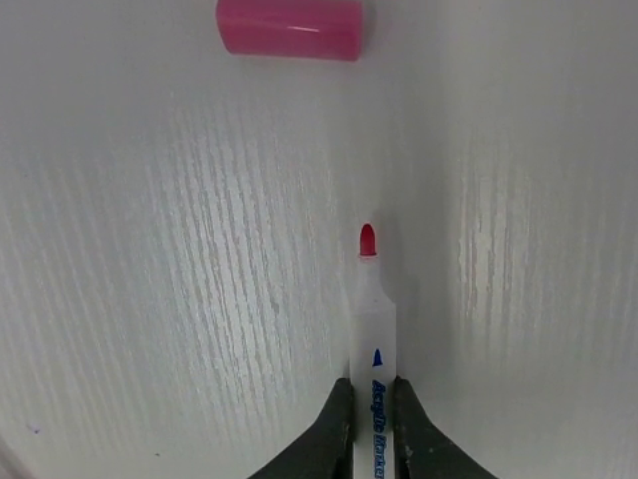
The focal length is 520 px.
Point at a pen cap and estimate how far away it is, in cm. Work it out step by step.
Location: (310, 28)
Opposite edges: (219, 29), (362, 29)
Size in pixels = 362 - 219 = 143 px
Actual size ≈ 3.1 cm
Distance = focal length × actual size / size in pixels = 520 × 3.1 / 143 = 11.3 cm
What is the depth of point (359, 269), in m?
0.14
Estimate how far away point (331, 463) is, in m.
0.09
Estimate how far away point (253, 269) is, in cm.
14.0
